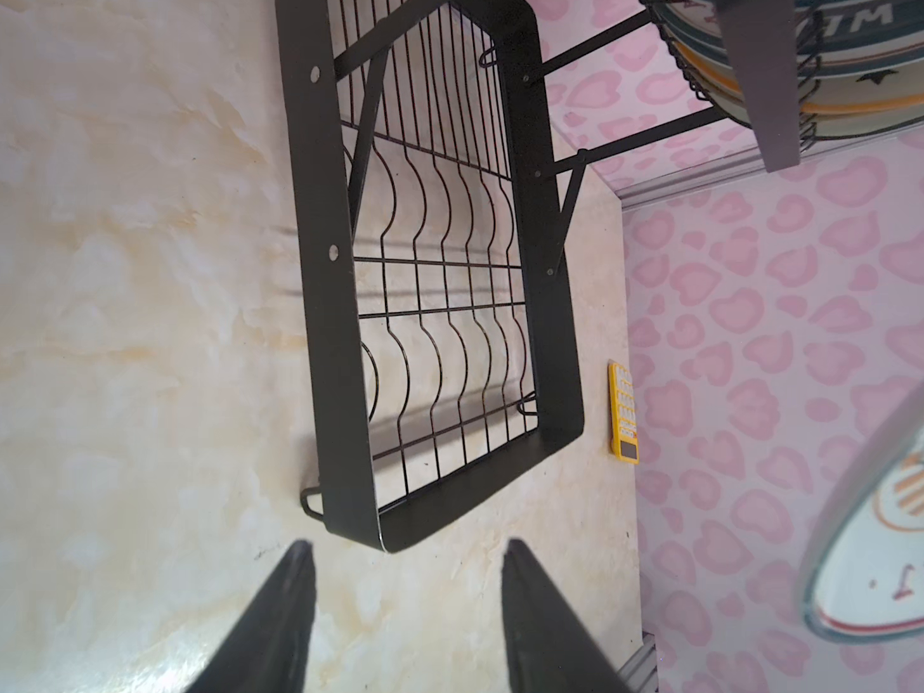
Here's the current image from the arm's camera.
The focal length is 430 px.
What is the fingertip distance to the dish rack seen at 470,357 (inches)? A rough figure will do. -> 12 in.
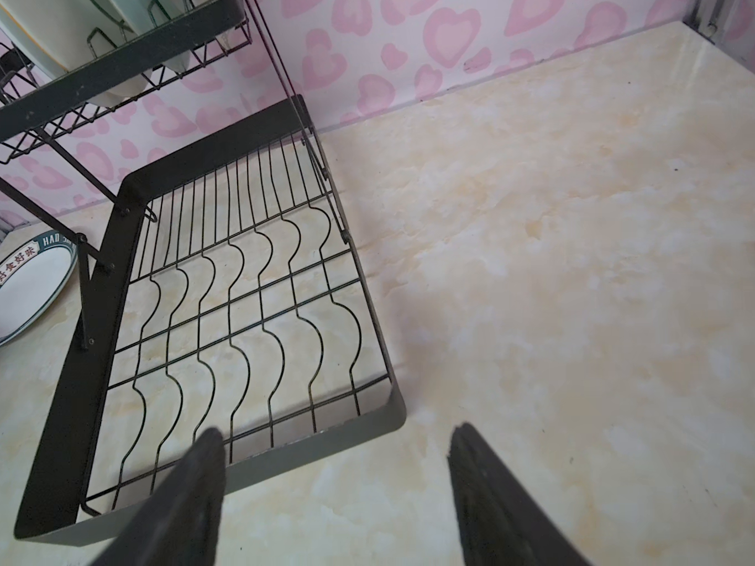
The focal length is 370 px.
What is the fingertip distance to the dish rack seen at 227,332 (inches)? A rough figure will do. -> 12 in.
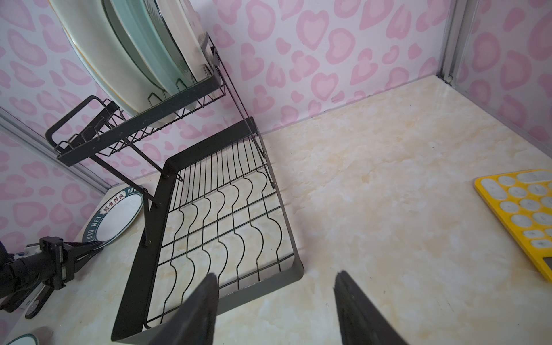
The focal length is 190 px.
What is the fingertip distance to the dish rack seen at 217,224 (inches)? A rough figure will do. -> 13 in.
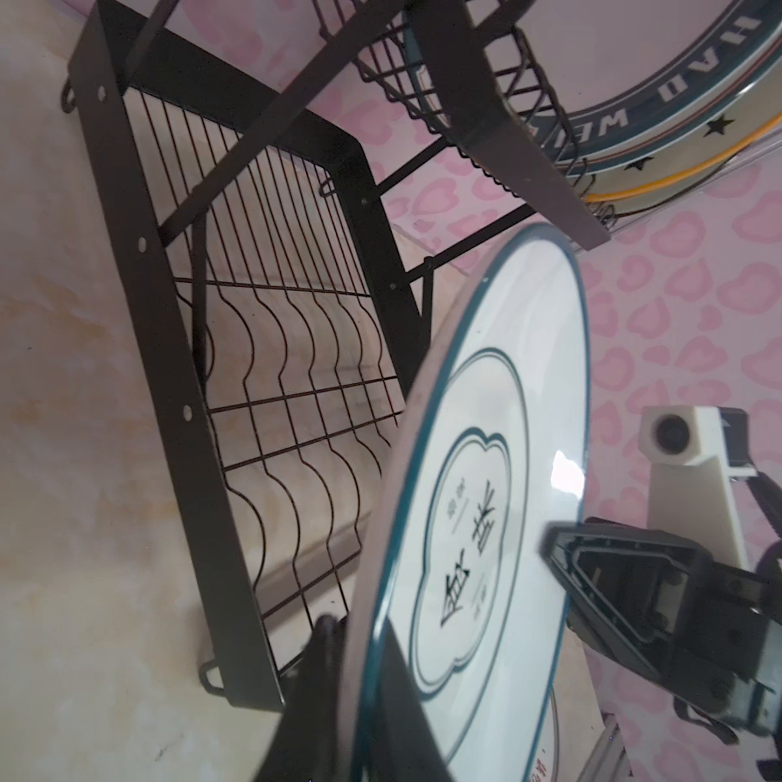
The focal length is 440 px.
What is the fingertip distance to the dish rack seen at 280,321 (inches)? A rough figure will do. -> 12 in.
